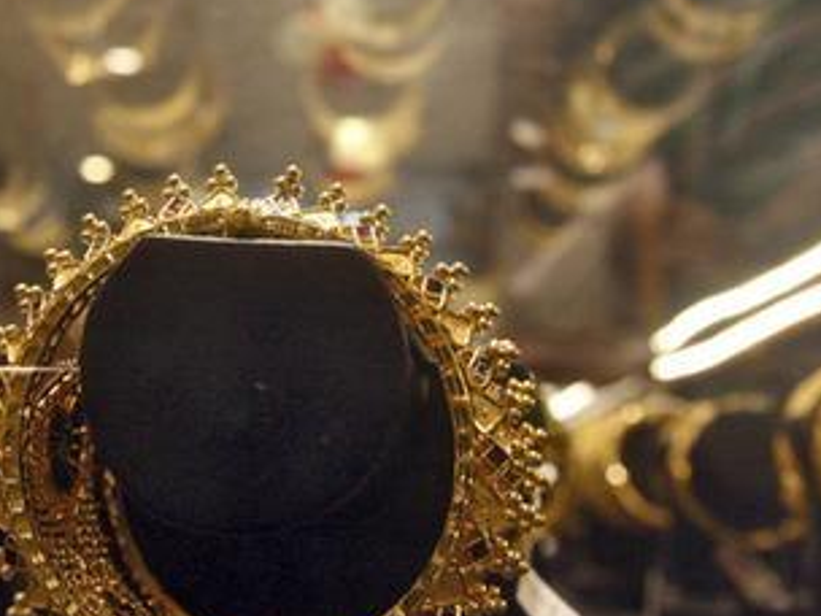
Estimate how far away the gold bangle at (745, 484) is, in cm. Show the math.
Edges: (745, 398), (745, 551)
Physical size ~ 6.3 cm
Size in pixels = 551 - 398 = 153 px
Focal length ~ 1430 px
Depth = focal length * physical size / size in pixels = 1430 * 6.3 / 153 = 58.9 cm
